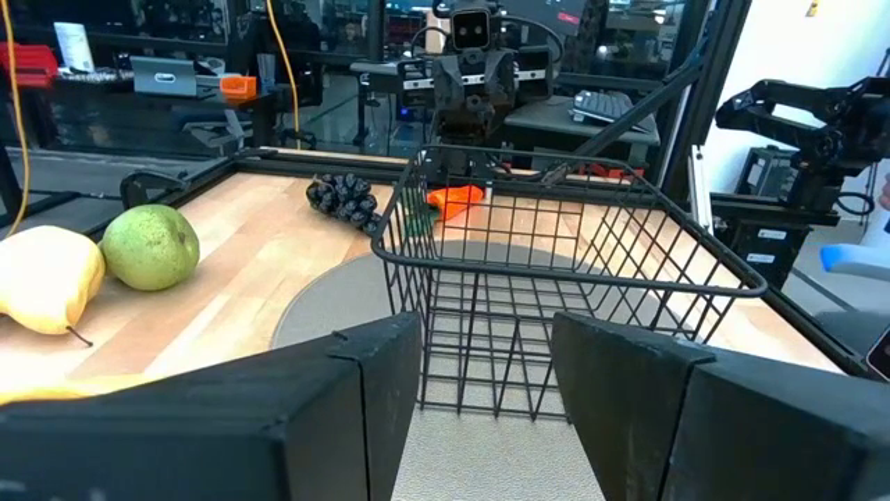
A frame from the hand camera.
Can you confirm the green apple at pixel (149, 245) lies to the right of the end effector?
No
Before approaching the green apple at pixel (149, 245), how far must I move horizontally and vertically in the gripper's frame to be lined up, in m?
In the gripper's frame, pointing the fingers straight at the green apple at pixel (149, 245) calls for a shift of 0.283 meters left and 0.074 meters down.
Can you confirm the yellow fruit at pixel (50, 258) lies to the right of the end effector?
No
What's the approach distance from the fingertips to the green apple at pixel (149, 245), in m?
0.286 meters in the pointing direction.
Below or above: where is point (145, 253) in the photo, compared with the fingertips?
Point (145, 253) appears above the fingertips in the photo.
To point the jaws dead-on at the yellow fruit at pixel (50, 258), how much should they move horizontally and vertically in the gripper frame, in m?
It's 0.334 meters left and 0.069 meters down in the gripper's frame.
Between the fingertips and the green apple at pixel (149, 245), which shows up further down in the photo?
The fingertips are further down in the photo.
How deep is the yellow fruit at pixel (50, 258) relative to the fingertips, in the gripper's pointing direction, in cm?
Something like 24.1 centimeters.
